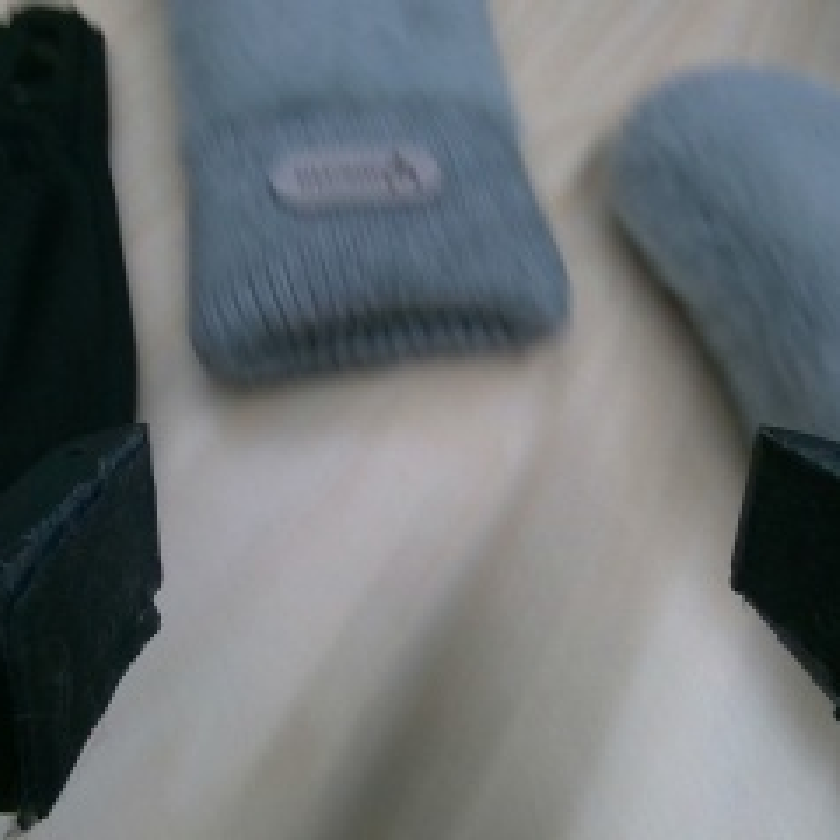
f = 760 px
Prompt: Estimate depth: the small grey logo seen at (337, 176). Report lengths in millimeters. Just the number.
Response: 168

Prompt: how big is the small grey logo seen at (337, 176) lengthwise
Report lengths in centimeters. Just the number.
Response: 3.8

